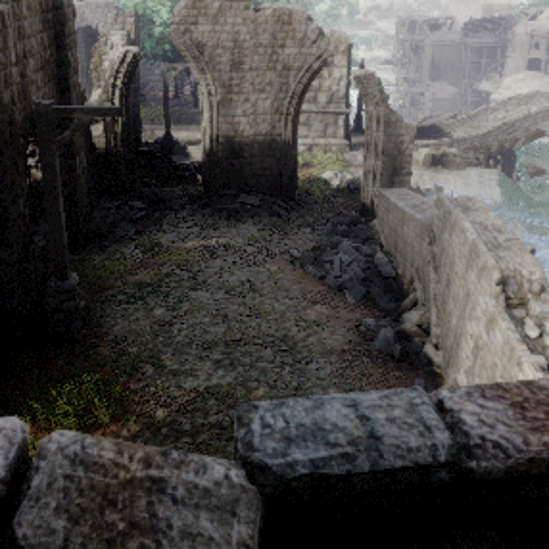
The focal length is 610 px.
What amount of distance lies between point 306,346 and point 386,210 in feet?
21.9

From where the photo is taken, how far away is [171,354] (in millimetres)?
12231

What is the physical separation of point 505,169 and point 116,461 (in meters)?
37.4

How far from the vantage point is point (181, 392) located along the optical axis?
1106 cm

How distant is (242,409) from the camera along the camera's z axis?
176cm

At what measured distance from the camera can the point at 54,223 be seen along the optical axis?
12.0 metres

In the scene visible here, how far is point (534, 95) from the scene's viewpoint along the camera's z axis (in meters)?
37.2

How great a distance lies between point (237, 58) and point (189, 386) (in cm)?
1288

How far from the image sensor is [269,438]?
1.64 m

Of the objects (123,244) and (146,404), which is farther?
(123,244)

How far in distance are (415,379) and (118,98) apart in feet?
46.7

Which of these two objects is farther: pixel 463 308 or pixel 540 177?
pixel 540 177

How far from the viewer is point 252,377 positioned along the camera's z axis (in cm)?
1149

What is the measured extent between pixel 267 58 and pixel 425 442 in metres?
20.2

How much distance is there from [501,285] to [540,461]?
794 cm

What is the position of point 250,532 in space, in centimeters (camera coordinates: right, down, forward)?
(-5, 58, 150)

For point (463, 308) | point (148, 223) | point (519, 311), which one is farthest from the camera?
point (148, 223)

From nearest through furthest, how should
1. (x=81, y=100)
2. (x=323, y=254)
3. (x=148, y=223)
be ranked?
(x=323, y=254)
(x=81, y=100)
(x=148, y=223)

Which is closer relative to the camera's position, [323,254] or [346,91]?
[323,254]

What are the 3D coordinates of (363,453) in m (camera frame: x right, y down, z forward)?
(0.22, 0.43, 1.60)

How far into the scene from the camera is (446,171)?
32749mm

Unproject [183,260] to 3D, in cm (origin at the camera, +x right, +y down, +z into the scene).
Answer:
(-241, -47, 1640)

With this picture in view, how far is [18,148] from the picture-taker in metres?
11.9
